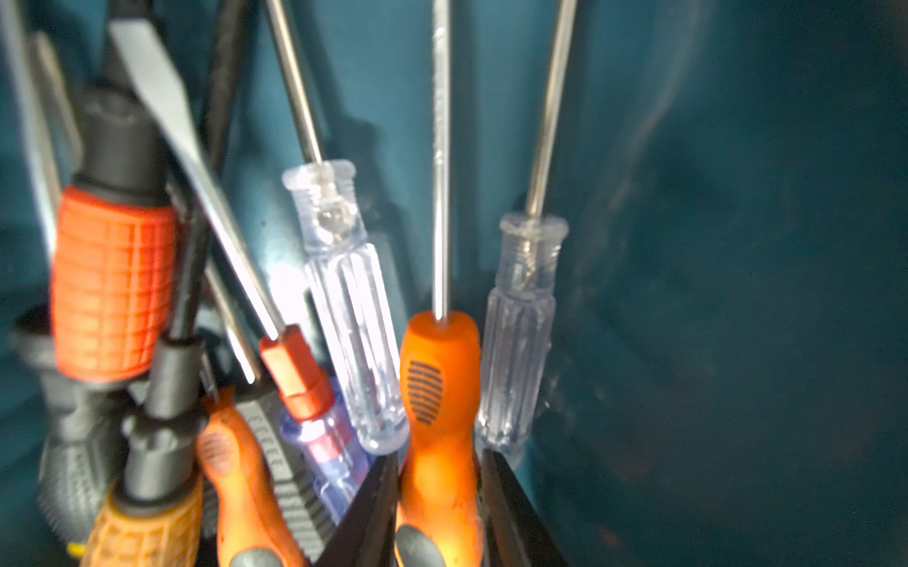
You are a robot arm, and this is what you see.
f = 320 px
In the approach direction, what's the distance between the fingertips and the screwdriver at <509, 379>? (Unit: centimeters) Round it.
Roughly 1 centimeter ahead of the tips.
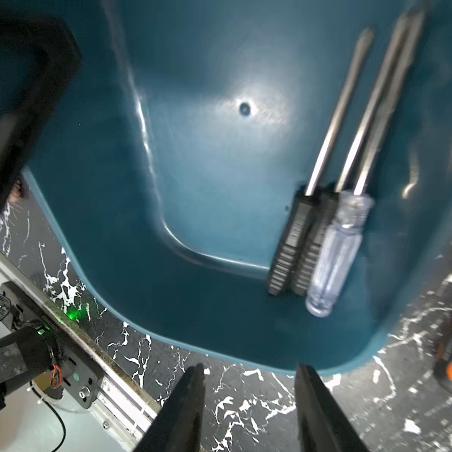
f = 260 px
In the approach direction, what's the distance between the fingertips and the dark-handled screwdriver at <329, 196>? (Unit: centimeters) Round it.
Roughly 9 centimeters ahead of the tips.
